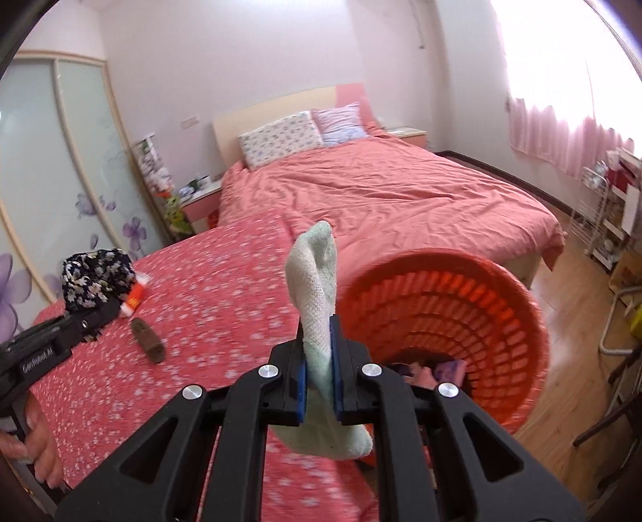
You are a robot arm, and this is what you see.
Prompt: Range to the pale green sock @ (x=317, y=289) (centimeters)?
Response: 10.3

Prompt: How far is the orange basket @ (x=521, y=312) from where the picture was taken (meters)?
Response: 0.223

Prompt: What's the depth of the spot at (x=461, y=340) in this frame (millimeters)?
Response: 363

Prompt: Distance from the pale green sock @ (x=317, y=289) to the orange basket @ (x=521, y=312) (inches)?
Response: 10.9

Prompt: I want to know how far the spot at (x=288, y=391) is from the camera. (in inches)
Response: 2.8

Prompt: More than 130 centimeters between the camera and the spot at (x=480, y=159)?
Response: yes

